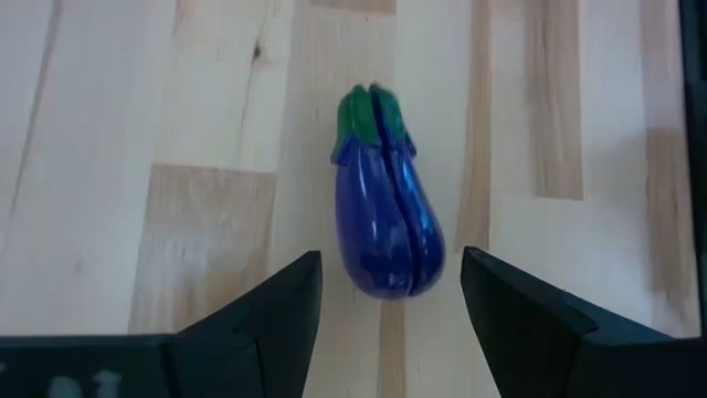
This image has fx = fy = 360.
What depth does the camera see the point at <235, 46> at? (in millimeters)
Approximately 143mm.
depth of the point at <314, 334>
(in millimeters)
Approximately 93mm.
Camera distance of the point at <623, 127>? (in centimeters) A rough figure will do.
Approximately 16cm.
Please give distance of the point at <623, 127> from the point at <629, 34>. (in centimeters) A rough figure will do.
Approximately 5cm.
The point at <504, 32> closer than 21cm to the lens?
Yes.
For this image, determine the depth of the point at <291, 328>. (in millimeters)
Approximately 74mm.
